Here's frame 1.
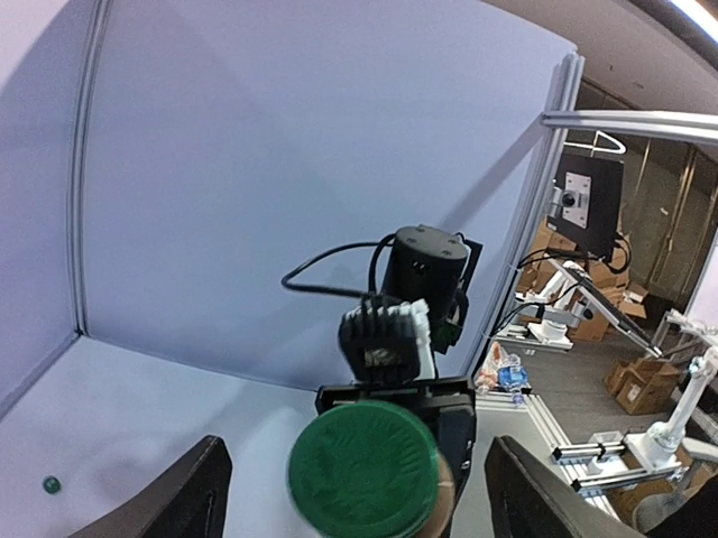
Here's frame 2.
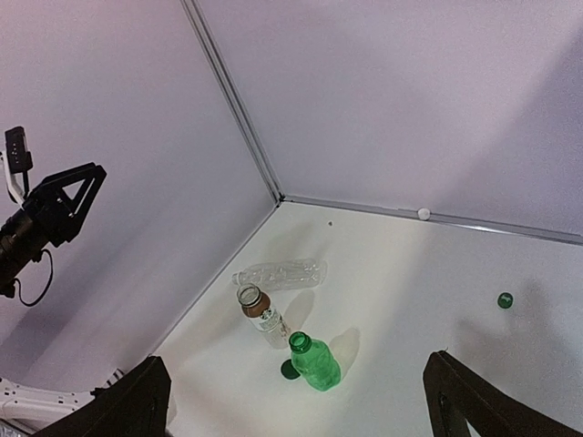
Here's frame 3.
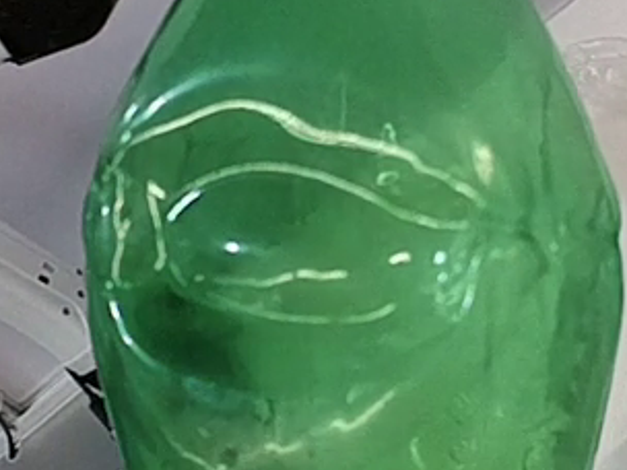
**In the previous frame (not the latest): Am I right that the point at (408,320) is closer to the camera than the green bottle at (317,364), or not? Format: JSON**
{"value": false}

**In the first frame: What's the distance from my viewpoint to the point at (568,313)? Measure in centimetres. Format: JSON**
{"value_cm": 86.2}

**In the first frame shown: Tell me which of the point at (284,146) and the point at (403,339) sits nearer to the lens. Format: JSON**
{"value": "point at (403,339)"}

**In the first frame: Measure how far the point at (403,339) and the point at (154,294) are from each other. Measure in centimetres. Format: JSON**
{"value_cm": 81.3}

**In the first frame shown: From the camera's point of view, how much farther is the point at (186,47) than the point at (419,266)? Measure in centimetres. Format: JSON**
{"value_cm": 38.9}

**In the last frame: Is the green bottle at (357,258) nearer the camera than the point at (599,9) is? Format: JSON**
{"value": true}

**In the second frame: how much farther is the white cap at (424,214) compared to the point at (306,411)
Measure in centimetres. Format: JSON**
{"value_cm": 26.3}

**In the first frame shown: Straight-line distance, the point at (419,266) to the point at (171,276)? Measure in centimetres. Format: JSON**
{"value_cm": 71.8}

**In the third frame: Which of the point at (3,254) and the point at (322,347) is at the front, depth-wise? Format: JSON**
{"value": "point at (322,347)"}

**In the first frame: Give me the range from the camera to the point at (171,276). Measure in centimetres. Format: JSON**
{"value_cm": 80.2}

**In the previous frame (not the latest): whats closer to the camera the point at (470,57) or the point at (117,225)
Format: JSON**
{"value": "point at (470,57)"}

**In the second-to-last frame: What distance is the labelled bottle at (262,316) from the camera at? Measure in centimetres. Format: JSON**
{"value_cm": 50.7}

